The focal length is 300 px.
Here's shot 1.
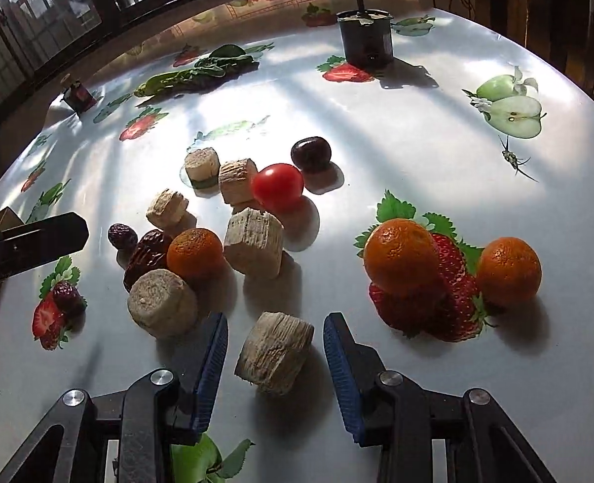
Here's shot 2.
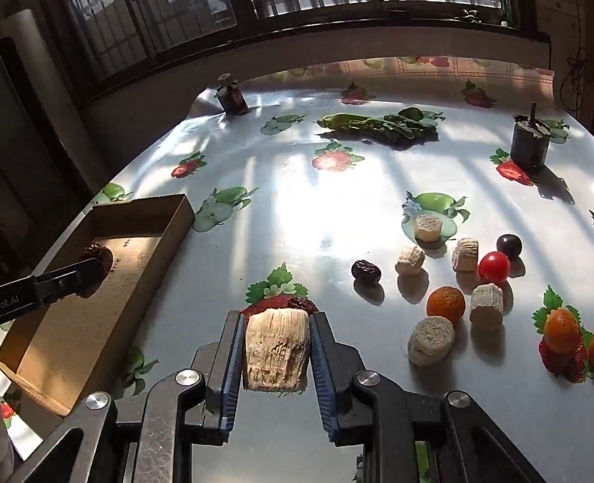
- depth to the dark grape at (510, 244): 227 millimeters
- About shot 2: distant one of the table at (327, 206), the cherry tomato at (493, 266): the table
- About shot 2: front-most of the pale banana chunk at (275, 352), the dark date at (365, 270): the pale banana chunk
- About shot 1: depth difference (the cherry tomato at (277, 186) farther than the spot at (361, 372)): 85 millimeters
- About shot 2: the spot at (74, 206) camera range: 1635 millimeters
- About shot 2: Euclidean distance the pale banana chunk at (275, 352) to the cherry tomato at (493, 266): 205 millimeters
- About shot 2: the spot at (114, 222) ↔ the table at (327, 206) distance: 326 millimeters
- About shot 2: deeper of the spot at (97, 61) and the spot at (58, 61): the spot at (97, 61)
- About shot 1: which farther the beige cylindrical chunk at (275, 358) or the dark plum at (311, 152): the dark plum
